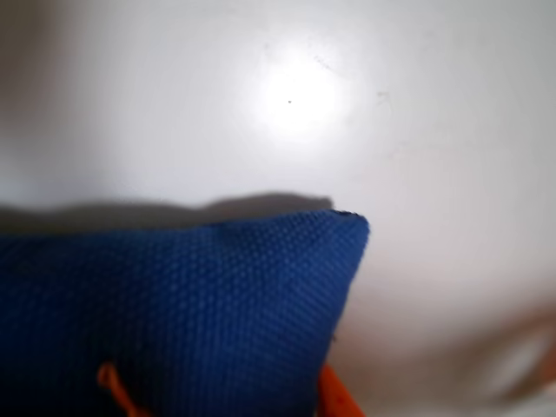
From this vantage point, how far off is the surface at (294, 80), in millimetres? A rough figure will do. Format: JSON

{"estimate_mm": 61}

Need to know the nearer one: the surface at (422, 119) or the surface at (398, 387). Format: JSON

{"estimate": "surface at (422, 119)"}

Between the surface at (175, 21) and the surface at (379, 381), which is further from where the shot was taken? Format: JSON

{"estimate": "surface at (379, 381)"}

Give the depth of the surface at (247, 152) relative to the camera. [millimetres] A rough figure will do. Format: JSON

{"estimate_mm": 65}

